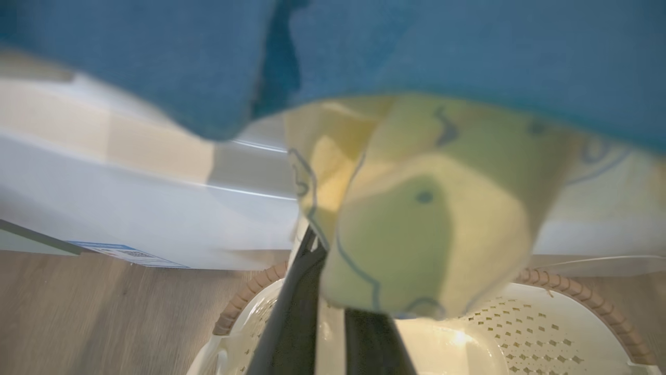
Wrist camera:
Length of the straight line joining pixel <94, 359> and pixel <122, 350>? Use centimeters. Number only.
3.9
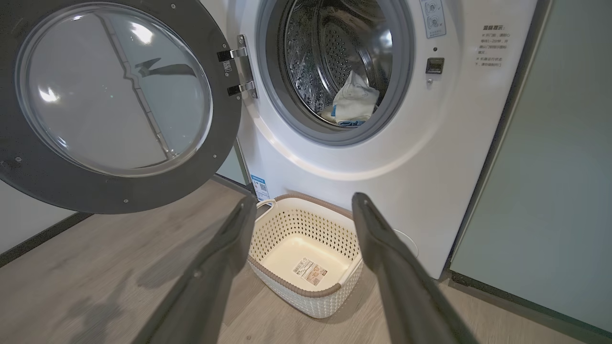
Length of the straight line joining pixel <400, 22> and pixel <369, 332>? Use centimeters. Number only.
57.5
